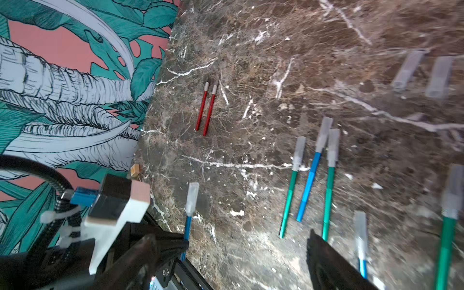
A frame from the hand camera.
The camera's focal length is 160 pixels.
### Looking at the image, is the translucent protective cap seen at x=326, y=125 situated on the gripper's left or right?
right

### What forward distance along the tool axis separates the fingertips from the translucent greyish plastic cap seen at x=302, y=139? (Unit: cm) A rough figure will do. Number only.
16

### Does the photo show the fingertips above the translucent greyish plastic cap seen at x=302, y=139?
no

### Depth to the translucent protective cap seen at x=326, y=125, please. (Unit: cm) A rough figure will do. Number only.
23

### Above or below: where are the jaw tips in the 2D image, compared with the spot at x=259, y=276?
above

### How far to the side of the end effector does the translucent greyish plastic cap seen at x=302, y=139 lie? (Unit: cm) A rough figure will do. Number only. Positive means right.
11

